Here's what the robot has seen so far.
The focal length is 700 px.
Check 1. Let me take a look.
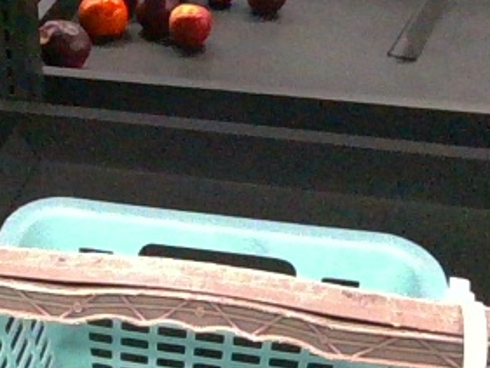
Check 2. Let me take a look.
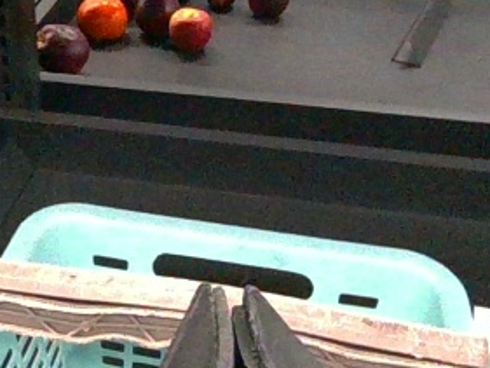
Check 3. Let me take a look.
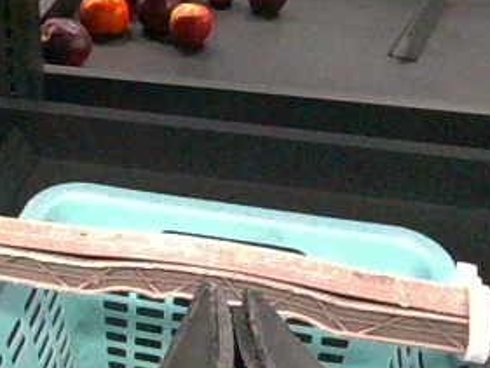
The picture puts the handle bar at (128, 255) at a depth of 27.6 centimeters.
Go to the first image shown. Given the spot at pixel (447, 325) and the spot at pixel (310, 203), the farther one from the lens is the spot at pixel (310, 203).
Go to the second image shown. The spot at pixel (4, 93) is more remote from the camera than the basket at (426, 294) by 40.3 centimeters.
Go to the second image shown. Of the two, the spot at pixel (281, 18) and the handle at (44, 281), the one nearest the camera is the handle at (44, 281).
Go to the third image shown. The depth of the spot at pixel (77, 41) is 108.9 centimeters.
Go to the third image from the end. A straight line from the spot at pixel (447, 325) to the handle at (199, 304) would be 9.2 centimeters long.
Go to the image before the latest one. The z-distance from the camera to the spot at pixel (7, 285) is 26.1 centimeters.
